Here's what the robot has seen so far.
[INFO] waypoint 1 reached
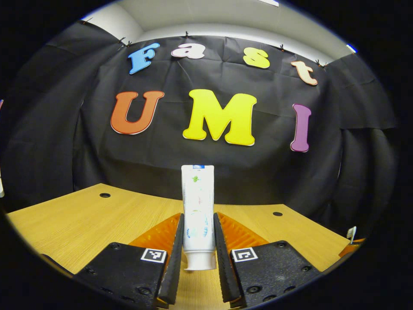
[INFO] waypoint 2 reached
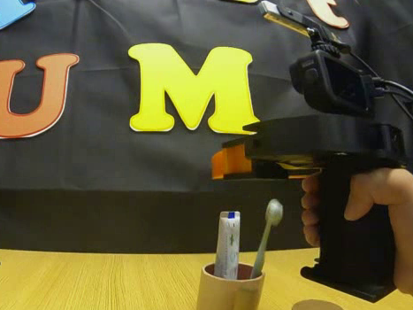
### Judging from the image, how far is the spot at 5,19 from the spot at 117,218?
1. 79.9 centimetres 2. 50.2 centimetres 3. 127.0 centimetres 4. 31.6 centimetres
1

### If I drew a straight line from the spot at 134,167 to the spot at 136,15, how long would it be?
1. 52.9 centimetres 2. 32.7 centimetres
1

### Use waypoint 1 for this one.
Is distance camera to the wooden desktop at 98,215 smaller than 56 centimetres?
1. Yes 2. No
1

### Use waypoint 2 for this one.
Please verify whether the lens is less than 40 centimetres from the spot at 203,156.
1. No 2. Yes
1

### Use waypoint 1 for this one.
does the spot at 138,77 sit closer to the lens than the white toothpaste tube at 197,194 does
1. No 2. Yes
1

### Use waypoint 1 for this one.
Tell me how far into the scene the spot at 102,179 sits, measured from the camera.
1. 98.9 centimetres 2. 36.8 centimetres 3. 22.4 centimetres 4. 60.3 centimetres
4

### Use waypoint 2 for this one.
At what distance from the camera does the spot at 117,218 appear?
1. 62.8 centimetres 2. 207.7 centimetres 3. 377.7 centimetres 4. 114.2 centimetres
1

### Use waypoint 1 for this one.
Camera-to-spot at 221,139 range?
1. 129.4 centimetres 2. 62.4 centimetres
2

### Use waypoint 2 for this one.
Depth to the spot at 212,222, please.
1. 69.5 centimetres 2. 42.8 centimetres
1

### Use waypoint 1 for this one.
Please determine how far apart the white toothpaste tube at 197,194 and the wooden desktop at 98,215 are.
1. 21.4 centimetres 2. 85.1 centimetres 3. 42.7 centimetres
3

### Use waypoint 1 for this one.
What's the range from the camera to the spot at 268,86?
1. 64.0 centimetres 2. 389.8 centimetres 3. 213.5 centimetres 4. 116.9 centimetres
1

